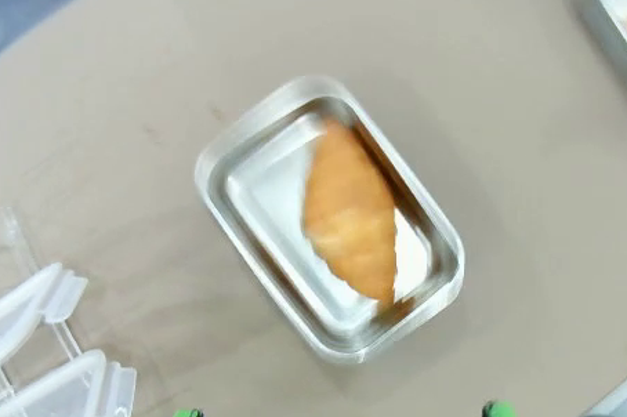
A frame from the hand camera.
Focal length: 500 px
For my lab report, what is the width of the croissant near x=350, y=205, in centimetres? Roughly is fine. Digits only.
7
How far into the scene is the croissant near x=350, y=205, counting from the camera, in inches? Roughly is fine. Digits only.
14
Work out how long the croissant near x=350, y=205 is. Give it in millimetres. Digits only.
116
